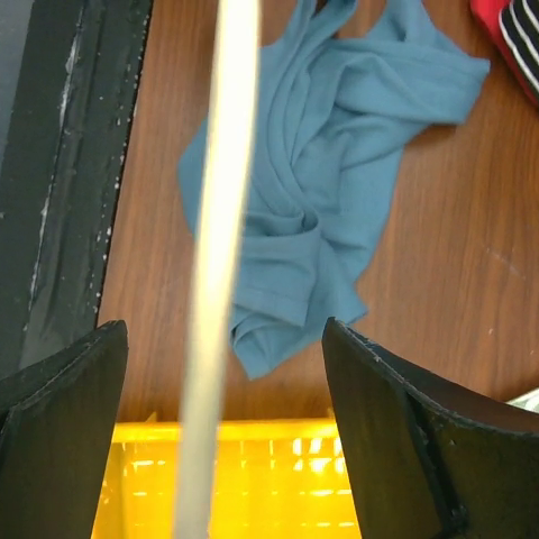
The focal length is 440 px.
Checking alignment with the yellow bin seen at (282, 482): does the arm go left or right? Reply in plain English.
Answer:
For alignment with the yellow bin seen at (282, 482), the direction of travel is right.
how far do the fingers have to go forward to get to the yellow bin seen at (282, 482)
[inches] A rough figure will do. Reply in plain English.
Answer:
The approach depth from the fingertips to the yellow bin seen at (282, 482) is about 1 in.
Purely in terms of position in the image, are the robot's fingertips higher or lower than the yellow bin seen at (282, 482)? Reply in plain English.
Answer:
In the image, the robot's fingertips appear higher than the yellow bin seen at (282, 482).
